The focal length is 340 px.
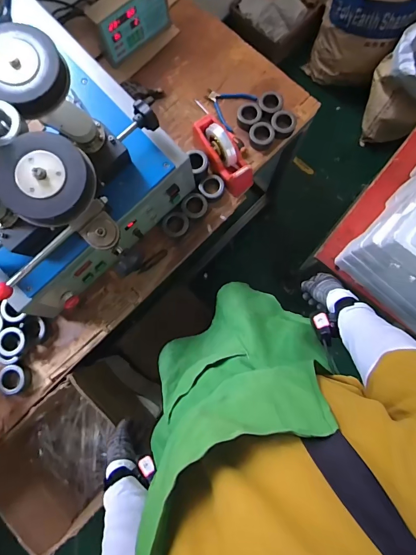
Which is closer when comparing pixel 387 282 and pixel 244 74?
pixel 387 282

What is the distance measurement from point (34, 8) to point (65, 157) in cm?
54.2

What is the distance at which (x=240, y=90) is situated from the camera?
3.126ft

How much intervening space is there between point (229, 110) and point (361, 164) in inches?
36.85

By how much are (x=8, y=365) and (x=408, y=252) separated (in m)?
0.89

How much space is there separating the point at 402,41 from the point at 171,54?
911 millimetres

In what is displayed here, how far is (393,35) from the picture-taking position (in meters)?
1.28

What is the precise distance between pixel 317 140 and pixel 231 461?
69.57 inches

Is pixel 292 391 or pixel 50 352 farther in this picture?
pixel 50 352

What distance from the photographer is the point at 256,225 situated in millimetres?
1609

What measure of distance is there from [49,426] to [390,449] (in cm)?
107.3

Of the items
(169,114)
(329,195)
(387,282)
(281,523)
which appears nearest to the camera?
(281,523)

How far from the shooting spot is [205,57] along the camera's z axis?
98.1 centimetres

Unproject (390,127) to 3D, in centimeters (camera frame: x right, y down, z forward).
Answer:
(77.9, -64.2, 143.2)

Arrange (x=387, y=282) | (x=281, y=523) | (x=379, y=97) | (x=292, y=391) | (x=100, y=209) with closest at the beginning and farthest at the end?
(x=281, y=523) → (x=292, y=391) → (x=100, y=209) → (x=387, y=282) → (x=379, y=97)

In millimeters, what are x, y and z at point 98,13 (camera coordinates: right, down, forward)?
(-281, -678, 840)

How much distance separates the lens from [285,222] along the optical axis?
1.82 meters

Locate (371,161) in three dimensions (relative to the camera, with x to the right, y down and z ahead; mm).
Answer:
(757, -543, 1563)

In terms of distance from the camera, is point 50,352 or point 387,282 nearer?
point 387,282

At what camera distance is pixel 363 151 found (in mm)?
1598

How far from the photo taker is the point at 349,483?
0.23 metres

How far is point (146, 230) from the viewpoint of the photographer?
2.782 feet

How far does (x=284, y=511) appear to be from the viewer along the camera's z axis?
0.795 feet
